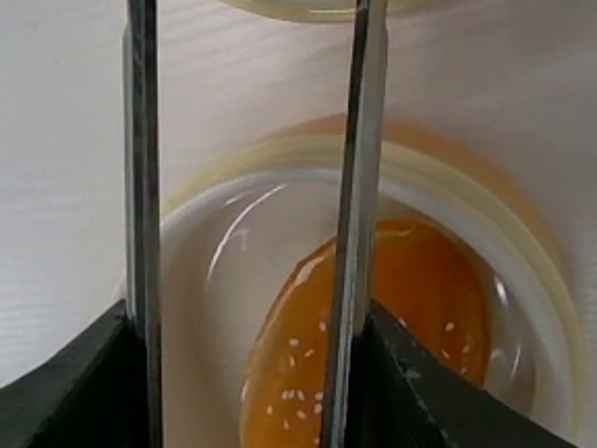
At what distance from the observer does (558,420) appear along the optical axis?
0.174 metres

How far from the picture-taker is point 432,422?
0.297 feet

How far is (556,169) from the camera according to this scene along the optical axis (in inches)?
8.37

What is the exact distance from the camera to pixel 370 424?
12.3 centimetres

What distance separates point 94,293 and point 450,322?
127mm

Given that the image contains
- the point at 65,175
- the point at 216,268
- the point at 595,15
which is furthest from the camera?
the point at 65,175

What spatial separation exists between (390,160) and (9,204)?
141 millimetres

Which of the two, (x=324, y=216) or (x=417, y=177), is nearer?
(x=417, y=177)

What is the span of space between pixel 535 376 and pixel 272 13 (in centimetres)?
9.7

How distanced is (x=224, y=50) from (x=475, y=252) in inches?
3.59

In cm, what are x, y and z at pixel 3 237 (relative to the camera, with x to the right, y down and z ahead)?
(-9.7, 0.4, 26.4)

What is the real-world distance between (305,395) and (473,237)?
2.05 inches

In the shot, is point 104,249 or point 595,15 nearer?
point 595,15

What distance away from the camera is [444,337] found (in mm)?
181

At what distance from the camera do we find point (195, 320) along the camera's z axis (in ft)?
0.748

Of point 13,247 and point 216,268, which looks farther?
point 13,247

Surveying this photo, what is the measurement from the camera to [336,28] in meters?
0.217

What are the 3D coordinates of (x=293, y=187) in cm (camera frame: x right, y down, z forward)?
(-0.1, -0.9, 21.2)

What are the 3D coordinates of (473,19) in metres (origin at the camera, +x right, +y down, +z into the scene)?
(0.044, -0.052, 0.207)

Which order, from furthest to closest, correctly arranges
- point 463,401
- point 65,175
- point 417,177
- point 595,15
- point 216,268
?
point 65,175 → point 216,268 → point 595,15 → point 417,177 → point 463,401

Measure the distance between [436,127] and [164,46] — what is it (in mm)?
80

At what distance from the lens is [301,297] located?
192 mm

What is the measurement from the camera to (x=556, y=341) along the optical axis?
17.2cm
